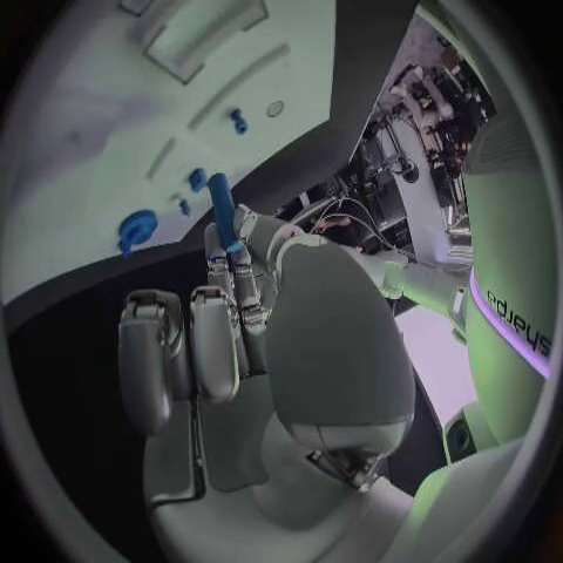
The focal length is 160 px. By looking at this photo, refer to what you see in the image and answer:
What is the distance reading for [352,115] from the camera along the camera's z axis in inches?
9.11

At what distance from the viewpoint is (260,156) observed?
0.241 metres

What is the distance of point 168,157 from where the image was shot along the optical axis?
0.421ft

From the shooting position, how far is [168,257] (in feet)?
1.282

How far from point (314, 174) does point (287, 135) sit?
31.0 centimetres

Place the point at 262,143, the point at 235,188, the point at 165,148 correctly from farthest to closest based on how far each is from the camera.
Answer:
the point at 235,188 → the point at 262,143 → the point at 165,148

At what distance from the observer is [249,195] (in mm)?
379

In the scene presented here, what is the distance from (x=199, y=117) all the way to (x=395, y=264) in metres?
0.531

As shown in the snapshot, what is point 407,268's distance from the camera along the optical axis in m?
0.381

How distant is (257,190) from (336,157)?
0.897 ft

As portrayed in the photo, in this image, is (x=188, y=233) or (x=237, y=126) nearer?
(x=237, y=126)

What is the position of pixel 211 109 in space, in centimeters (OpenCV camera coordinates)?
(-6.3, -13.0, 10.9)

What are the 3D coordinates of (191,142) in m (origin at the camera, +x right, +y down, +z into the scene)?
(-0.093, -0.119, 0.132)

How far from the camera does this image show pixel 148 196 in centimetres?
15.4

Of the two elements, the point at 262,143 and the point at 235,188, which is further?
the point at 235,188

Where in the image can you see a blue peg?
(219, 205)

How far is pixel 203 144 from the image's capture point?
145mm

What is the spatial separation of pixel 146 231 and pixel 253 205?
0.337m
